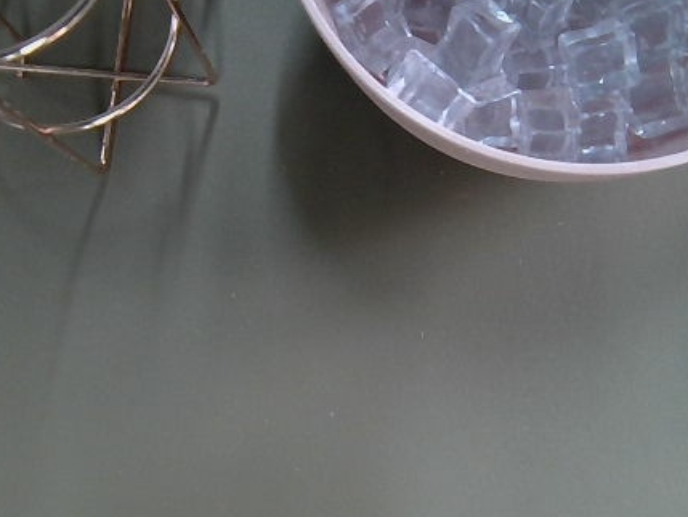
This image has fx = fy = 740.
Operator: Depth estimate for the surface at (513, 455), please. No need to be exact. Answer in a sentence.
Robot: Seen from the camera, the surface at (513, 455) lies at a depth of 31 cm.
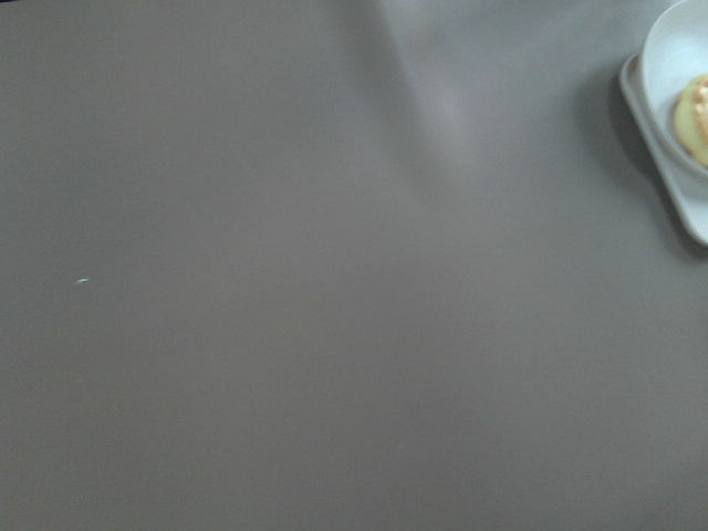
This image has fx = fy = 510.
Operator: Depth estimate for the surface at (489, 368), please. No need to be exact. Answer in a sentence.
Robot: Seen from the camera, the surface at (489, 368) lies at a depth of 43 cm.
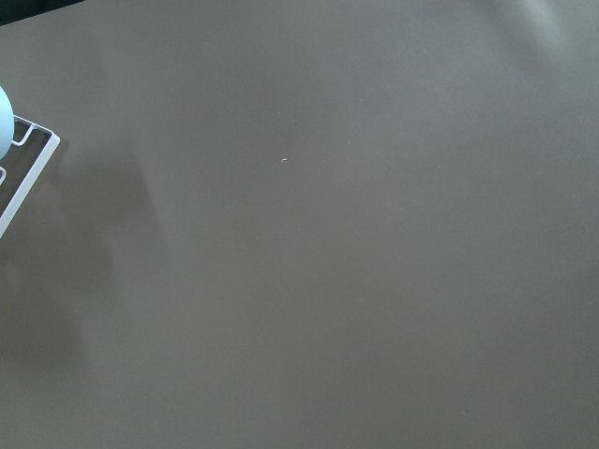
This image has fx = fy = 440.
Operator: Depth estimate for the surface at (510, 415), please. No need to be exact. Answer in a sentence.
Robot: Seen from the camera, the surface at (510, 415) lies at a depth of 39 cm.
